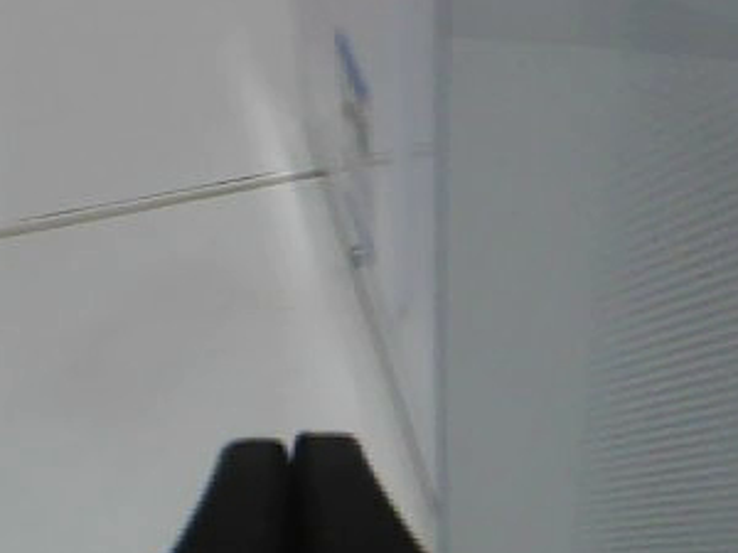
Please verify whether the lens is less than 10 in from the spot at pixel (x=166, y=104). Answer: No.
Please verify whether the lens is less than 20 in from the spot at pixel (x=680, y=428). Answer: Yes.
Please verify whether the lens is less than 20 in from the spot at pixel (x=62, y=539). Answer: Yes.
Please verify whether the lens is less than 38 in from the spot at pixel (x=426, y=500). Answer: Yes.
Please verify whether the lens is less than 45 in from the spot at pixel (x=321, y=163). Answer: Yes.
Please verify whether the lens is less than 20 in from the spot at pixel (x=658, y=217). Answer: Yes.
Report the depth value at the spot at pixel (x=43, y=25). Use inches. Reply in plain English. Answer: Approximately 27.7 in.
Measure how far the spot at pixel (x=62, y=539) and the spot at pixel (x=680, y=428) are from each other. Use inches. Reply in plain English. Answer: Roughly 8.8 in.
